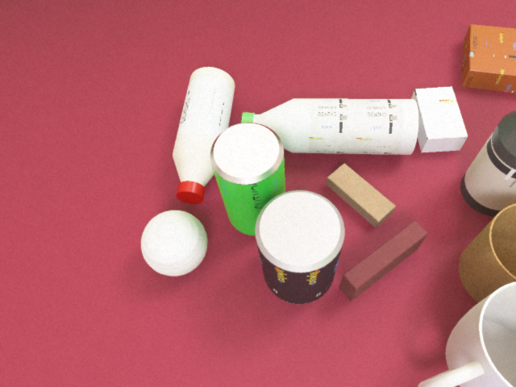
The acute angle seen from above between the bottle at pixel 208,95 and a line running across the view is 84°.
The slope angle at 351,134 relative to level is 53°.
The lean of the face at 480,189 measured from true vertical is 0°.
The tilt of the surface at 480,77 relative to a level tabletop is 90°.
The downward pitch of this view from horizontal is 61°.
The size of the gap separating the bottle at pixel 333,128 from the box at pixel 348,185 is 0.5 inches.
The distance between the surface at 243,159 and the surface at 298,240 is 3.4 inches.
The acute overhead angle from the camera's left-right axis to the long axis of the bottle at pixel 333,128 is 4°.
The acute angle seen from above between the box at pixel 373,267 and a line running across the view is 35°.
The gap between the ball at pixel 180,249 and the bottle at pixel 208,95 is 0.9 inches.
